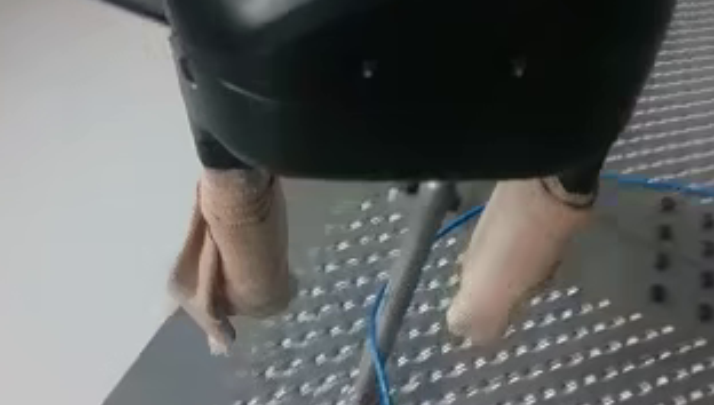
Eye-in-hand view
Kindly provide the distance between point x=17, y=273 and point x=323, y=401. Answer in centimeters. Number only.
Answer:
18
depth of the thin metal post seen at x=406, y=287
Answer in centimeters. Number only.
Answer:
28
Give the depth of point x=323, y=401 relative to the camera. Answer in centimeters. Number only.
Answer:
35
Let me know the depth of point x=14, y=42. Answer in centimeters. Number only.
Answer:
54
